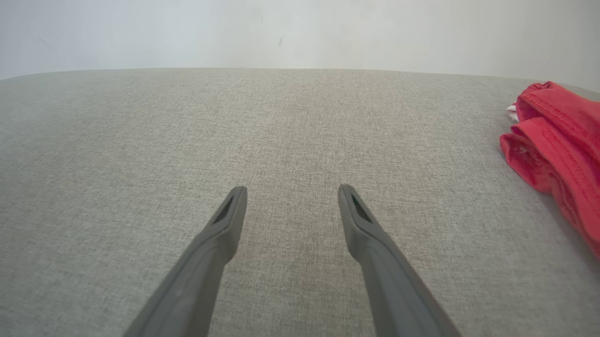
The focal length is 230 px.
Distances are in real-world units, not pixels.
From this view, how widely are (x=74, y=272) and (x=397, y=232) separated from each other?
164mm

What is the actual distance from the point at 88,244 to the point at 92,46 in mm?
606

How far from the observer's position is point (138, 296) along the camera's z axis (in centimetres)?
10.1

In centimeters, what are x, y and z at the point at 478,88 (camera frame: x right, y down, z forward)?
(19.7, -10.7, 24.8)

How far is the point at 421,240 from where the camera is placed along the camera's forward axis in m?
0.116

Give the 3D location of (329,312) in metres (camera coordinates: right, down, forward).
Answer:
(0.012, 0.054, 0.096)

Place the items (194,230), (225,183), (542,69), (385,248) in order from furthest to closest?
1. (542,69)
2. (225,183)
3. (194,230)
4. (385,248)

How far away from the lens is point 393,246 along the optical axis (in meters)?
0.075

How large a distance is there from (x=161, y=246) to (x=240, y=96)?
0.534ft

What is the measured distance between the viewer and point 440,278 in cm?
10.4

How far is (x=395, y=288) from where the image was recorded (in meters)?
0.064

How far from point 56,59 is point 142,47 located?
0.812 feet

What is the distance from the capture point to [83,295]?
10.2 cm

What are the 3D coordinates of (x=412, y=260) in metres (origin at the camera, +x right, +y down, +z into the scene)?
(0.054, 0.036, 0.109)

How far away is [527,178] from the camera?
0.142m

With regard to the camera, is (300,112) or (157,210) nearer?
(157,210)

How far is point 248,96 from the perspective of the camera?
0.226 metres

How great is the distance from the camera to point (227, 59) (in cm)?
47.3

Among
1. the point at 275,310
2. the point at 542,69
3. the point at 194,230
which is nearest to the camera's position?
the point at 275,310

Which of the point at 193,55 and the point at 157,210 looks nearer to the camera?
the point at 157,210

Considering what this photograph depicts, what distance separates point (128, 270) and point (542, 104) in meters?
0.272

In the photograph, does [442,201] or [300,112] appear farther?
[300,112]

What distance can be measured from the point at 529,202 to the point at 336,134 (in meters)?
0.128
